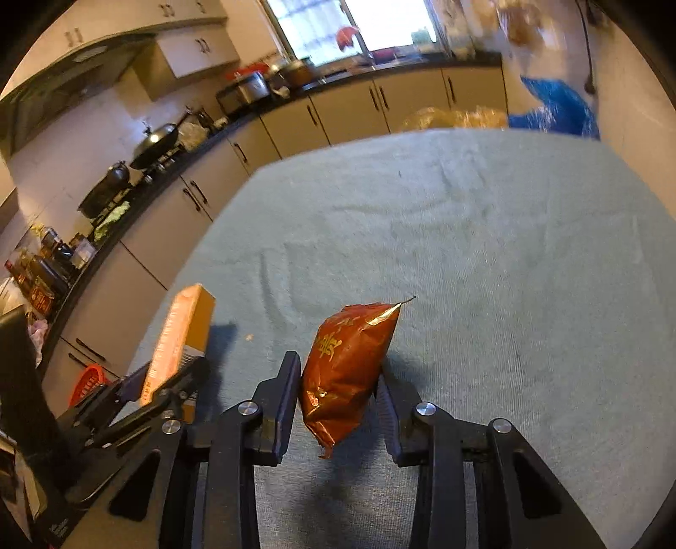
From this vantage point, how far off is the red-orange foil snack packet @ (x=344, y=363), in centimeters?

Roughly 9.8 cm from the viewpoint.

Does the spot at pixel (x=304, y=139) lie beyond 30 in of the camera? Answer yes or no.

Yes.

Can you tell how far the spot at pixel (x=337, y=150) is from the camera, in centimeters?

I'd estimate 39.6 cm.

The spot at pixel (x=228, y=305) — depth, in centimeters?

Approximately 23.4 cm.

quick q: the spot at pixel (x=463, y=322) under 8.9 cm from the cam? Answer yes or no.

No.

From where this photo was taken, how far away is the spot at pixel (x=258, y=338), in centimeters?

19.6 cm.

